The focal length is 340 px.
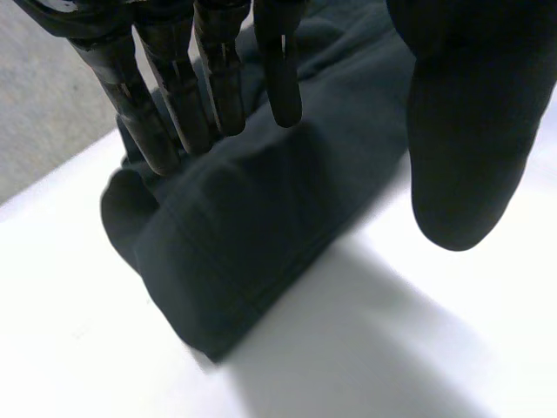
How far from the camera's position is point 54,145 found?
672 millimetres

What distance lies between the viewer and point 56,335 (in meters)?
0.259

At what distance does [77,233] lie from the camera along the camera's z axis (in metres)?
0.386

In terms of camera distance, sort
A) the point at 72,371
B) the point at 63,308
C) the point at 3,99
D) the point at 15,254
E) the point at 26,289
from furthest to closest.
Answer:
the point at 3,99 > the point at 15,254 > the point at 26,289 > the point at 63,308 > the point at 72,371

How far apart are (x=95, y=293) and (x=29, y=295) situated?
11.1 centimetres

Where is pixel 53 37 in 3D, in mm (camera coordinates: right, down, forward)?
(-410, -316, 615)

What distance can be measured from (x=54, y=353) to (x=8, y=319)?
0.118 m

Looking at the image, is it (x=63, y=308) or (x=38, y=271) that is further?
(x=38, y=271)

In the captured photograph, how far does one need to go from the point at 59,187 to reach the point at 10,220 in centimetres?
9.1

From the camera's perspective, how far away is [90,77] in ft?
2.174

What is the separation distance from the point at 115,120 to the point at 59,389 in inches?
24.21

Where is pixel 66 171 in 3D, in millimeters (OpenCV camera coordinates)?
(-404, -76, 643)

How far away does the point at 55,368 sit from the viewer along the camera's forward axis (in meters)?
0.231

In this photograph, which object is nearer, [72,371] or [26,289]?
[72,371]

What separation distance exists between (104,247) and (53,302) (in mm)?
62

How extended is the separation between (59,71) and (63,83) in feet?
0.066

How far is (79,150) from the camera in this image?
69.5 centimetres

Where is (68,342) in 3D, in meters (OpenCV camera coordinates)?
(-0.153, 0.095, 0.245)

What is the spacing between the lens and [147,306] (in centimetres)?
23.5

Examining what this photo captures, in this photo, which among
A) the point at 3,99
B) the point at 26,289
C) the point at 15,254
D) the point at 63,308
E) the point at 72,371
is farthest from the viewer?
the point at 3,99

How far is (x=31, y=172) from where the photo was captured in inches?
26.33

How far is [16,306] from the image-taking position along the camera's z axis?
0.327 meters
